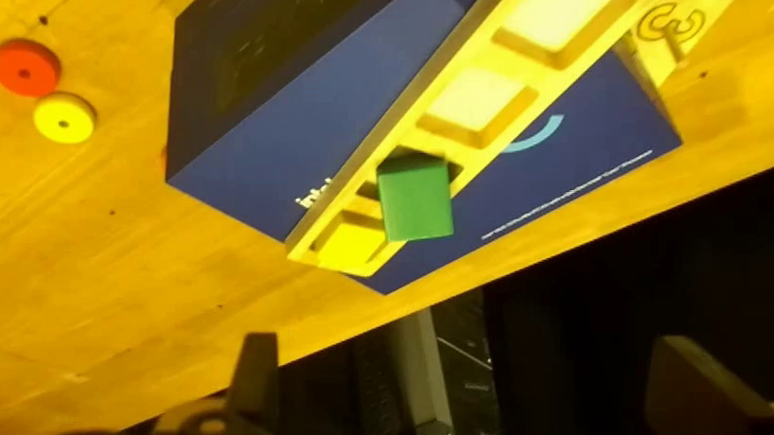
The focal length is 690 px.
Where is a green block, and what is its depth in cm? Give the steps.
Pixel: (415, 199)
Edge pixels: (413, 152), (416, 241)
Size in the image = sqrt((416 - 413)**2 + (241 - 152)**2) = 89 px
Physical size ~ 4.1 cm
Distance = focal length * physical size / size in the image = 690 * 4.1 / 89 = 31.8 cm
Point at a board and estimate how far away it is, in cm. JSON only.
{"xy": [474, 102], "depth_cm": 29.6}
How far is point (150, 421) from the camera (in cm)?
93.0
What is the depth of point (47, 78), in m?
0.419
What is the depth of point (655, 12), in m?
0.401
